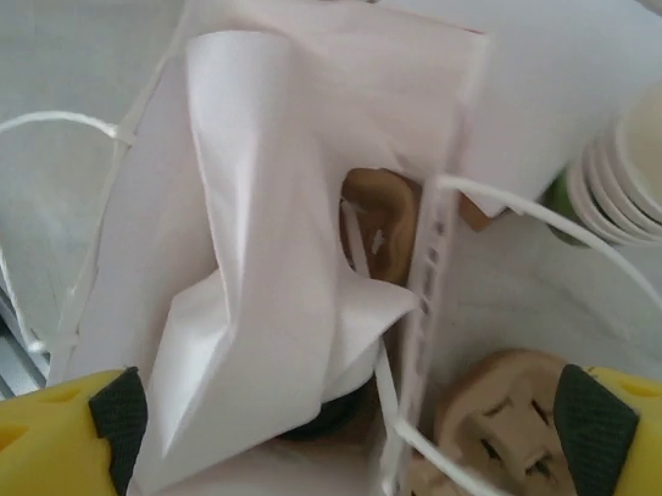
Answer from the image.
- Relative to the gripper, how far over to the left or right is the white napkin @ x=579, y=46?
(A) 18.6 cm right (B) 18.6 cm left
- A
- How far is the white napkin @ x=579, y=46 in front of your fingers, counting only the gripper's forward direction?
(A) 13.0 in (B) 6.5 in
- A
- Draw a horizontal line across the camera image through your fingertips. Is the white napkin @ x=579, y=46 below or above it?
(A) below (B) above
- B
